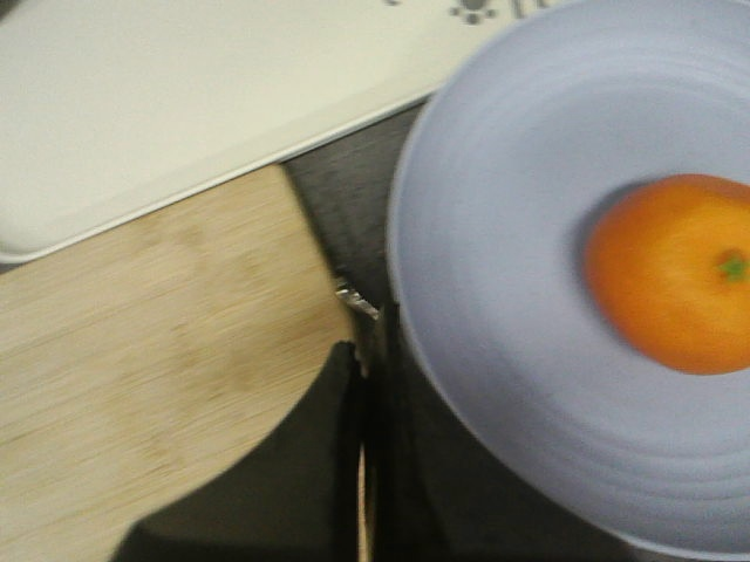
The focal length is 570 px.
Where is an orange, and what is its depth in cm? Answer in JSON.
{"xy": [668, 251], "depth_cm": 19.3}
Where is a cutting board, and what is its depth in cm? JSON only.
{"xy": [162, 340], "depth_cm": 24.6}
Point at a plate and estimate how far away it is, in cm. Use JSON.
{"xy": [602, 96], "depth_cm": 26.6}
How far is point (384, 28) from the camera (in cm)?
28.1
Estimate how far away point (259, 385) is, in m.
0.239
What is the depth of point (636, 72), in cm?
26.3
